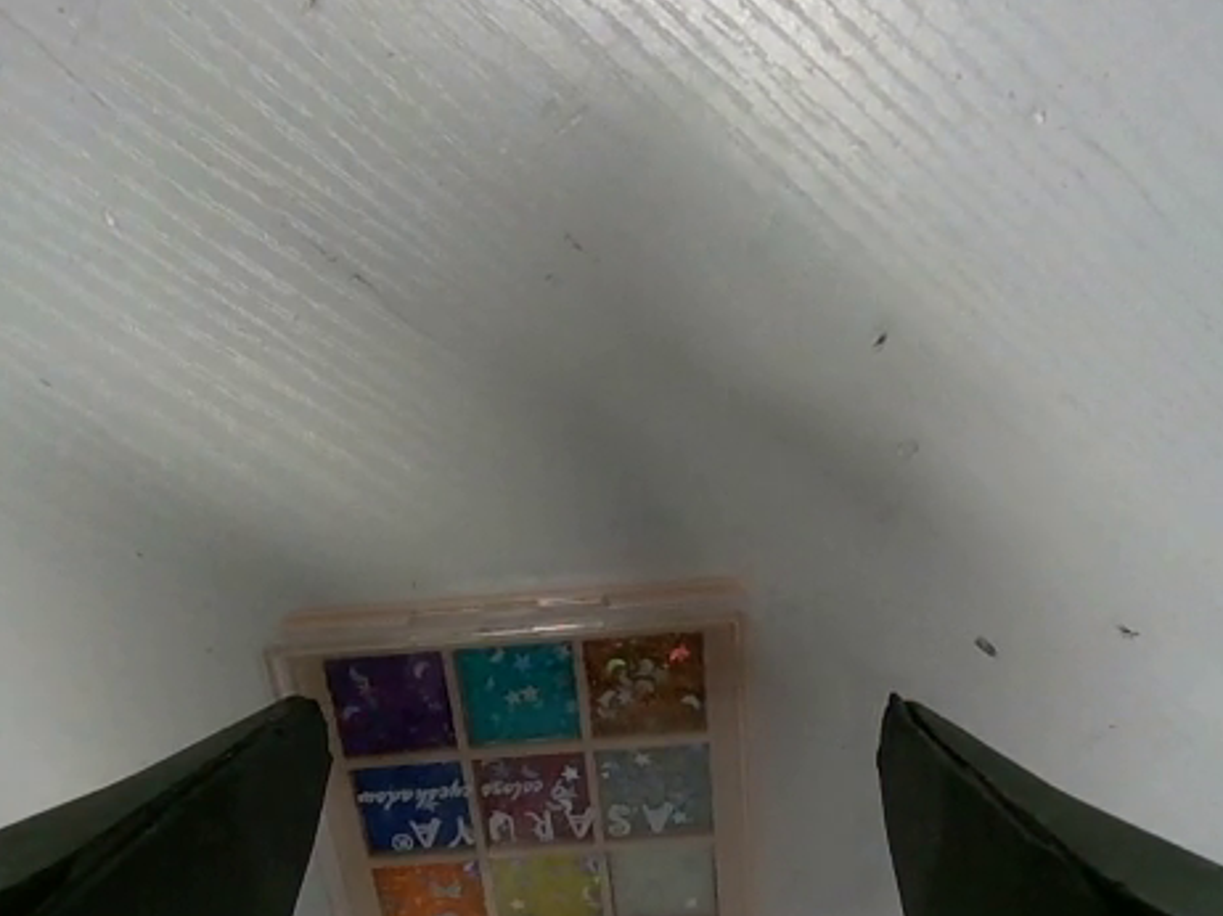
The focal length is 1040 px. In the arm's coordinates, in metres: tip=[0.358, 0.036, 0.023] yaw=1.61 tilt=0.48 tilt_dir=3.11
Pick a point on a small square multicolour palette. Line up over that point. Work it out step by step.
Small square multicolour palette: at (533, 840)
Spot straight below the gripper: (600, 691)
Error right in the picture ≈ -0.011 m
Error up in the picture ≈ -0.028 m
Picture right, in the arm's axes = (cos(yaw), sin(yaw)) = (cos(1.61), sin(1.61)) = (-0.039, 0.999)
Picture up, in the arm's axes = (-sin(yaw), cos(yaw)) = (-0.999, -0.039)
Move = error right × picture right + error up × picture up = -0.011 × (-0.039, 0.999) + (-0.028) × (-0.999, -0.039) = (0.028, -0.010) m
Target = tip + move = (0.358, 0.036) + (0.028, -0.010) = (0.386, 0.026) m
Distance to move = √(0.028² + (-0.010)²) = 0.030 m
Lined up before moving (within 0.02 m)? 0.030 ≥ 0.02, so no
